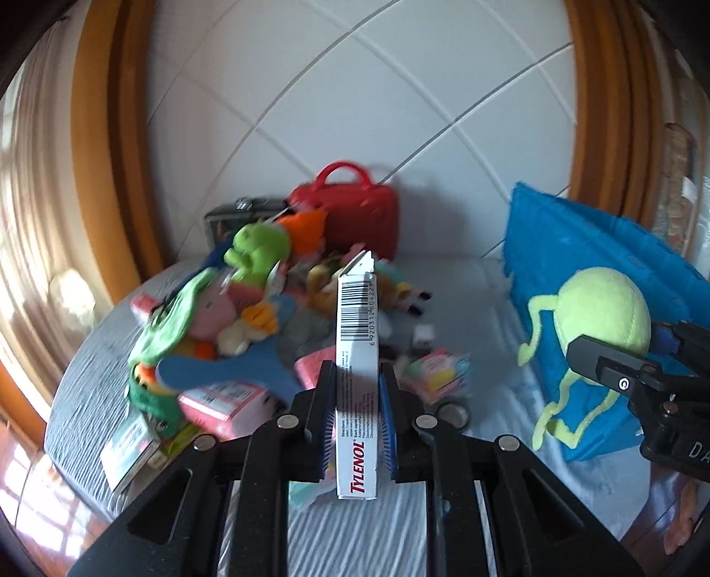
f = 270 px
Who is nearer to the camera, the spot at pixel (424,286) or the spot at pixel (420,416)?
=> the spot at pixel (420,416)
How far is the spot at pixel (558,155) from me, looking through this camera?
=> around 61.4 cm
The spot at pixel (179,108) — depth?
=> around 57.1 cm
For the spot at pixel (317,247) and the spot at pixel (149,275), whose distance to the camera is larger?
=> the spot at pixel (149,275)
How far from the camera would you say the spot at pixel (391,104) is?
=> around 59.6 cm
